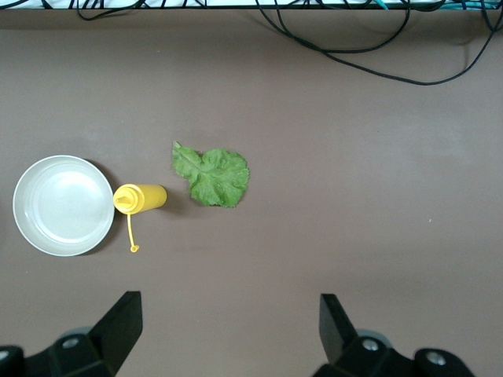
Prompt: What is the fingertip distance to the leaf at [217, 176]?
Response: 44.8 cm

